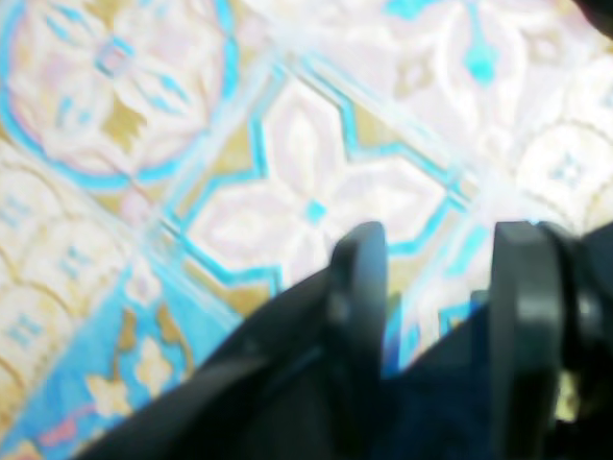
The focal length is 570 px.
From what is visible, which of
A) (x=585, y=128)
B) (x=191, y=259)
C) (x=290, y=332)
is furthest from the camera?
(x=191, y=259)

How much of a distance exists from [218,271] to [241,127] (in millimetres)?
49

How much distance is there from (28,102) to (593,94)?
194 millimetres

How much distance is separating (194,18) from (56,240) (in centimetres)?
8.9

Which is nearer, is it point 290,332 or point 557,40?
point 290,332

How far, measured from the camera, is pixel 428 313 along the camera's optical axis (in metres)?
0.177

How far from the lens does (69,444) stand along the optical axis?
20.9 cm

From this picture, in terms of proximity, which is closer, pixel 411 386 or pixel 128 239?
pixel 411 386

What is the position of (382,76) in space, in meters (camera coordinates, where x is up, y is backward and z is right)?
(0.051, -0.195, 0.026)

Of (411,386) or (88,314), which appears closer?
(411,386)

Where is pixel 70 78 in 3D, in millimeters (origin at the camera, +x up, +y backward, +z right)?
(51, -230, -78)

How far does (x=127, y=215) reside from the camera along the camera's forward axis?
216mm

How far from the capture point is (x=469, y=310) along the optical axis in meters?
0.172

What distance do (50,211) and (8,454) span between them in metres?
0.083

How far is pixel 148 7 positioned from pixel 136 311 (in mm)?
105

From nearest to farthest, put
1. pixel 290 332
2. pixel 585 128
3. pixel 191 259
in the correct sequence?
pixel 290 332 → pixel 585 128 → pixel 191 259

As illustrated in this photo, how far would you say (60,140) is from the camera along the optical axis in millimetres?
228

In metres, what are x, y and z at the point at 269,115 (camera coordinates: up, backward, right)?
(0.038, -0.205, -0.010)

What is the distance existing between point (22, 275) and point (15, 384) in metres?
0.037

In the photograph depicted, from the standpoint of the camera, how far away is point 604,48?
172 millimetres

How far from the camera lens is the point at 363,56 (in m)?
0.198

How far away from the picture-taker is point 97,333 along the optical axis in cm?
21.2

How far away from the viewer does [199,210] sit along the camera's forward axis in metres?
0.208
